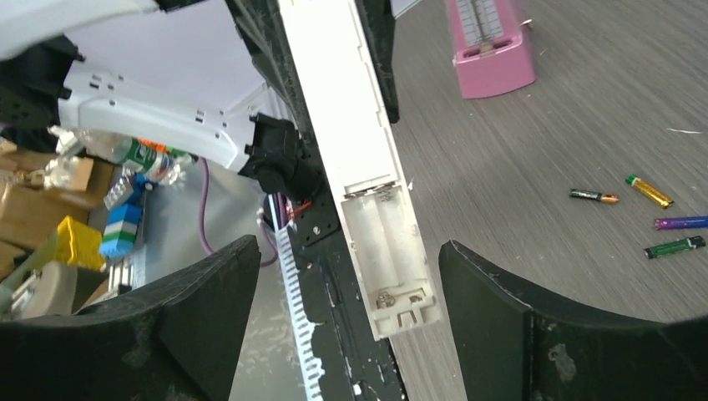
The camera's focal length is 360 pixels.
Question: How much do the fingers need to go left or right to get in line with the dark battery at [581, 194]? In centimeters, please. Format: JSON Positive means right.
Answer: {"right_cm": 24.1}

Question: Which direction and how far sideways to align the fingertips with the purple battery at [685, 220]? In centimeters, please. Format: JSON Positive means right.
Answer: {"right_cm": 30.1}

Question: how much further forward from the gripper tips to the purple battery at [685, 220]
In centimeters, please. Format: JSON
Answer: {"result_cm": 11.2}

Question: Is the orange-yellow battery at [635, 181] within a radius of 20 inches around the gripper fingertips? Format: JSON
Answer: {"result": true}

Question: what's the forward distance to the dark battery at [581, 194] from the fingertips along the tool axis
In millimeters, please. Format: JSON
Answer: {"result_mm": 166}

